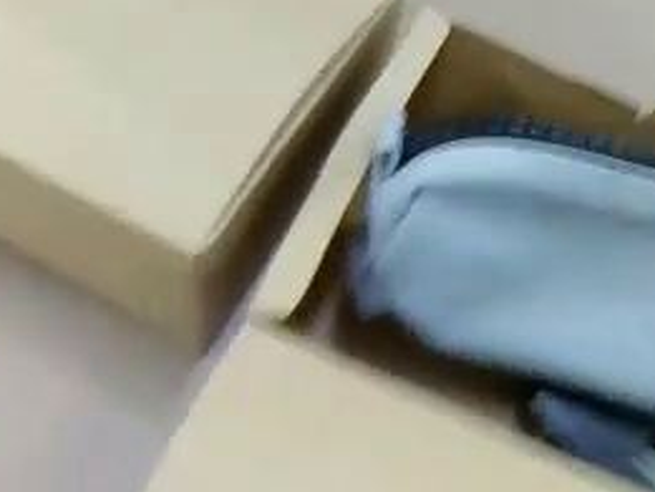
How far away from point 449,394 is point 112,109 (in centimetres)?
19.0

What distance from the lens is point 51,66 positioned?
362mm

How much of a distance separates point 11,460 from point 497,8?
0.377 metres

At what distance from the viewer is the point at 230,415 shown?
0.960ft

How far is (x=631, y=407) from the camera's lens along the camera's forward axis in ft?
1.194

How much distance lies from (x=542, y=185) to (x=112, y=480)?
0.693ft

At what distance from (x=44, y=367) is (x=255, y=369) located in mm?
134

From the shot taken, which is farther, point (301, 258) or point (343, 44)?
point (343, 44)

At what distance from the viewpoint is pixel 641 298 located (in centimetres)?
34.9

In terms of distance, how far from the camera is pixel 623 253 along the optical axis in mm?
344

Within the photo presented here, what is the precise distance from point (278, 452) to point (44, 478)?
5.21 inches

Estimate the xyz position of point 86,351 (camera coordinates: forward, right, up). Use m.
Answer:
(0.395, -0.107, -0.046)

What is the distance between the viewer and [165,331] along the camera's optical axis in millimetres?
403

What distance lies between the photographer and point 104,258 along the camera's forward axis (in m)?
0.368

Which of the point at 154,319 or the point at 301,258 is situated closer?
the point at 301,258

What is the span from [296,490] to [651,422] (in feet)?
0.554

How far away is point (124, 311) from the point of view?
0.406m

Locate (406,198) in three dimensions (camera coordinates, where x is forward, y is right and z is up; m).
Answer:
(0.338, 0.029, 0.018)

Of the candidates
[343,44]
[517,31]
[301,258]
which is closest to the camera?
[301,258]

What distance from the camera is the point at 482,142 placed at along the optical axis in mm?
331

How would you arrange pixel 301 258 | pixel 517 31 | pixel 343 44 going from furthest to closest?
pixel 517 31 > pixel 343 44 > pixel 301 258

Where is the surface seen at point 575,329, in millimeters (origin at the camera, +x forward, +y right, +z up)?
(355, 99, -33)
